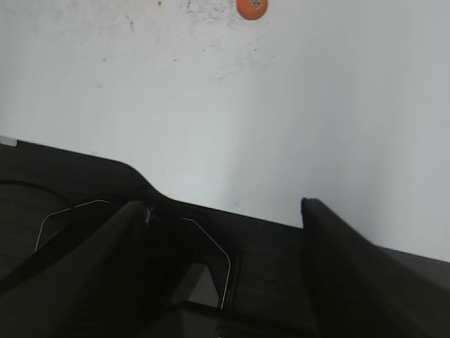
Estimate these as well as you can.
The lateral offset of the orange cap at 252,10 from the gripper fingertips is 0.031 metres to the right.
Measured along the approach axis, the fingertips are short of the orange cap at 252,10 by 0.241 metres.
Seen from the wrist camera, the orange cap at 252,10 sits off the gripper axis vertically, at 0.063 metres up.
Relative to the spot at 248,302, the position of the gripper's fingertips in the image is higher.
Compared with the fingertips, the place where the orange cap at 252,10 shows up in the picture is higher.
